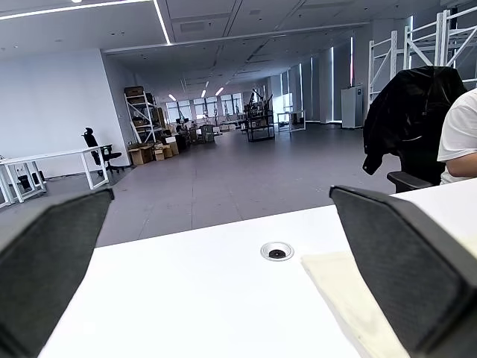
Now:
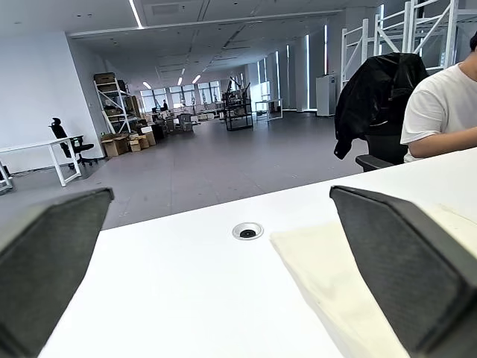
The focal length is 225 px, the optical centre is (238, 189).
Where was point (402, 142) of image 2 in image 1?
[439, 159]
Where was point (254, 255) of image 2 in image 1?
[285, 279]
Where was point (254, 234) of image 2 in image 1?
[284, 255]
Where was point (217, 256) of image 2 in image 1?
[246, 277]
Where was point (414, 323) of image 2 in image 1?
on the gripper
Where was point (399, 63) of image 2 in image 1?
[434, 76]
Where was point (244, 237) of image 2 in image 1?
[274, 257]
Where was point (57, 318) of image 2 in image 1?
on the gripper
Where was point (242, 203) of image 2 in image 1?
[269, 220]
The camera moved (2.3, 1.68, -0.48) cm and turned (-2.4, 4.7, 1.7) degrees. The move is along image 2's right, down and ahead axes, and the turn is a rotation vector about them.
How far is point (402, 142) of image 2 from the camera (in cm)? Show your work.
In image 1: (439, 159)
Lens distortion: small
Corrected for the turn = (439, 159) rotated by (2.4, -4.7, -1.7) degrees = (408, 146)
Parallax in x = 408 − 402 = 6 px, too small to triangulate
Depth ≈ 108.0 cm
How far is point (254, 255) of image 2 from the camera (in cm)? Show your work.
In image 1: (285, 279)
Lens distortion: small
Corrected for the turn = (285, 279) rotated by (2.4, -4.7, -1.7) degrees = (268, 266)
Parallax in x = 268 − 254 = 14 px
Pixels from centre = 268 − 238 = 30 px
Depth = (focal length × move right − pixels from centre × move ahead) / parallax = (225 × 2.3 − 30 × (-0.48)) / 14 = (517.5 − (-14.4)) / 14 = 531.9 / 14 = 38.0 cm
